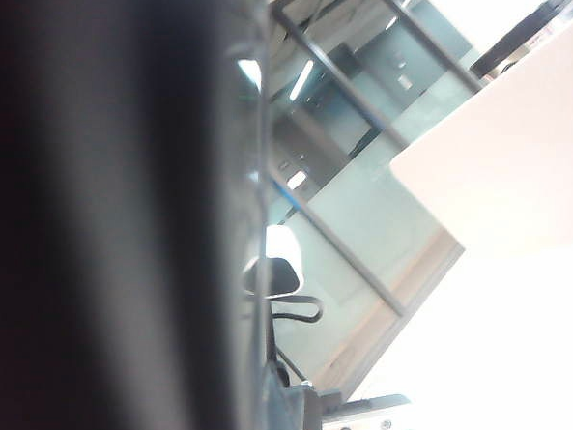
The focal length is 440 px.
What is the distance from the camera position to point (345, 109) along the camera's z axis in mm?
3467

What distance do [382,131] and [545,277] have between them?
9.204ft

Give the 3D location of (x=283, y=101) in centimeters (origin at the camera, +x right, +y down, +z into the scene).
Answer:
(-2.2, -87.1, 337.7)

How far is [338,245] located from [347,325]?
547 mm

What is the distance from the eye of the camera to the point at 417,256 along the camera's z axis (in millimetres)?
3235

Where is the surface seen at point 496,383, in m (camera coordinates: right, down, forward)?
(0.302, 0.242, 0.640)

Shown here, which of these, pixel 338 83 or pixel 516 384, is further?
pixel 338 83

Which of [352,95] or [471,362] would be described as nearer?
[471,362]

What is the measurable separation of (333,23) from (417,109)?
0.983 meters

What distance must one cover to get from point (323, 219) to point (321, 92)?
1.048 meters

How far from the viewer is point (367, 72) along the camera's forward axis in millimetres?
3658

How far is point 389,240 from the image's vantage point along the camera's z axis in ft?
10.573

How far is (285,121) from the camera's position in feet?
10.943

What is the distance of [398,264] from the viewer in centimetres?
318.9

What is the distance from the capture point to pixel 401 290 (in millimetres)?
3147

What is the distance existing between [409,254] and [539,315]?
8.510 ft

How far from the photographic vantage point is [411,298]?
3.161m

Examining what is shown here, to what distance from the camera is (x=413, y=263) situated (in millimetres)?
3214

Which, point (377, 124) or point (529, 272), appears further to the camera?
point (377, 124)

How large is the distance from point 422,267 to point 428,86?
5.052 feet

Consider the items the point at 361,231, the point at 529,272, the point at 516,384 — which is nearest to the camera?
the point at 516,384

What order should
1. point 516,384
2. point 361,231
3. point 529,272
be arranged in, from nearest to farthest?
point 516,384 < point 529,272 < point 361,231

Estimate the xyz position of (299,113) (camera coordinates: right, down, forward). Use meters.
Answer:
(0.097, -0.782, 3.376)
